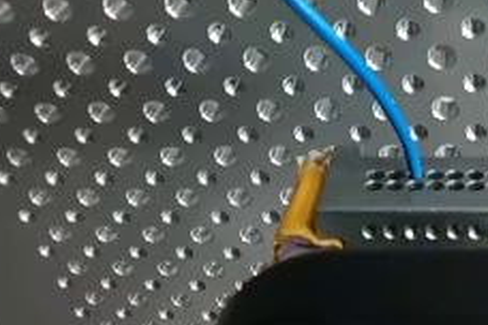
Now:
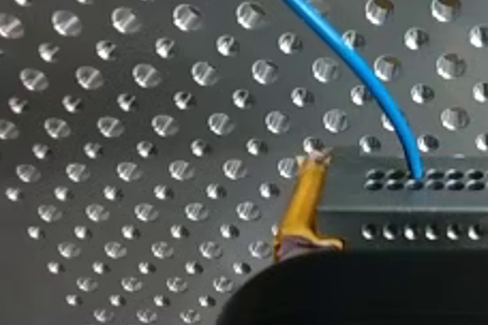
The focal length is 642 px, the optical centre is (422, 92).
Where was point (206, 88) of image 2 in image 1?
[197, 75]
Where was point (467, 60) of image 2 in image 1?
[458, 51]
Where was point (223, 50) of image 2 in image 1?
[214, 37]
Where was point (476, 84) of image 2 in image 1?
[466, 75]
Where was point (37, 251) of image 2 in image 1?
[28, 234]
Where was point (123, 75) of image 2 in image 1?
[114, 61]
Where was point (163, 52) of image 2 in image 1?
[154, 39]
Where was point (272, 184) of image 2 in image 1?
[263, 172]
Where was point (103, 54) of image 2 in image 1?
[94, 40]
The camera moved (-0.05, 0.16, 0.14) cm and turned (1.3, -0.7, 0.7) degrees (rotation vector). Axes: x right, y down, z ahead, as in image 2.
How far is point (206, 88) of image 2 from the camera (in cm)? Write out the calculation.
Same point in image 1: (197, 75)
Lens distortion: small
Corrected for the turn = (197, 75) rotated by (-1.3, 0.7, -0.7) degrees = (206, 92)
Parallax in y = 92 - 88 = 4 px, too small to triangulate
Depth by eye ≈ 21.4 cm
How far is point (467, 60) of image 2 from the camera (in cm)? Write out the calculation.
Same point in image 1: (458, 51)
Lens distortion: small
Corrected for the turn = (458, 51) rotated by (-1.3, 0.7, -0.7) degrees = (465, 65)
Parallax in y = 65 - 60 = 5 px, too small to triangulate
Depth by eye ≈ 20.1 cm
